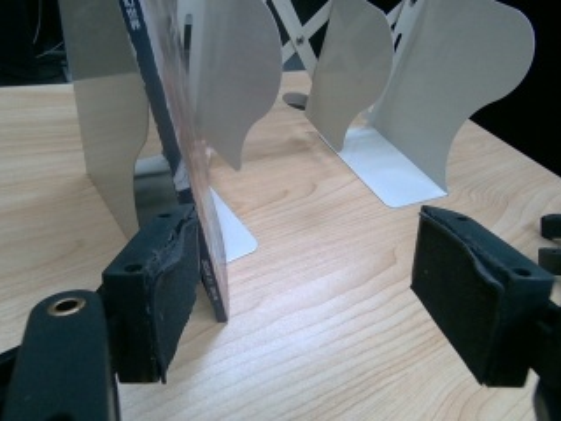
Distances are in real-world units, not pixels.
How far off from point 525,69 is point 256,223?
0.849 ft

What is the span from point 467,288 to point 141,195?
27.4cm

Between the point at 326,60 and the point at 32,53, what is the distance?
1.472 metres

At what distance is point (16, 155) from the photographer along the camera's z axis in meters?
0.308

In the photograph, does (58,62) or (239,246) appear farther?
(58,62)

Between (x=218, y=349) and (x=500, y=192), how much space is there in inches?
14.64

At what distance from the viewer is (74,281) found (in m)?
0.236

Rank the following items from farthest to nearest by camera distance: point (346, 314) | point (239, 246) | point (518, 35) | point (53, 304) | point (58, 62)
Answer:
point (58, 62)
point (518, 35)
point (239, 246)
point (346, 314)
point (53, 304)

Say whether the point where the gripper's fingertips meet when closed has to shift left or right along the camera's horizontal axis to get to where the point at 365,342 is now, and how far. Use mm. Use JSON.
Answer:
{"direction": "right", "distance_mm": 49}

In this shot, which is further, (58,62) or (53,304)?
(58,62)

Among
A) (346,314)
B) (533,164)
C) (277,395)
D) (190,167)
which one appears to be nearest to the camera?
(190,167)

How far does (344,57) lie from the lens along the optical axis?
0.351 m

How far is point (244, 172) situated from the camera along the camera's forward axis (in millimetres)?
358

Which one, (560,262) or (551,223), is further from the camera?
(551,223)

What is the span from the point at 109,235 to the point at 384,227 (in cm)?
22.9

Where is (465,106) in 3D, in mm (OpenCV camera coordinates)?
(178, -101, 371)

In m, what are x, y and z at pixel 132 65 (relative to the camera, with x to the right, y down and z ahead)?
(-0.062, -0.060, 0.156)

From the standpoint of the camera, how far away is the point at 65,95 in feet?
1.284

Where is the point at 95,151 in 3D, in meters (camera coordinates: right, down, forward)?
(-0.130, -0.041, 0.262)

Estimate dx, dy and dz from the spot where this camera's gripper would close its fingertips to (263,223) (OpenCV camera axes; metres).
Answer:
(-0.020, 0.003, 0.200)

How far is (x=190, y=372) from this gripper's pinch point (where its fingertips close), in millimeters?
141

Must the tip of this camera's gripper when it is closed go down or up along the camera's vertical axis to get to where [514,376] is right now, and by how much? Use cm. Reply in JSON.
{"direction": "down", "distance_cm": 2.3}

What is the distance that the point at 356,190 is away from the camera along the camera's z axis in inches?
14.87

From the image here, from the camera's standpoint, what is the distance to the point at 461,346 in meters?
0.079

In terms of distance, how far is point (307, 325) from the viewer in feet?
0.828

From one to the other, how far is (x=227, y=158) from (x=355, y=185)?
0.135 metres

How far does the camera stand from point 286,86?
522 millimetres
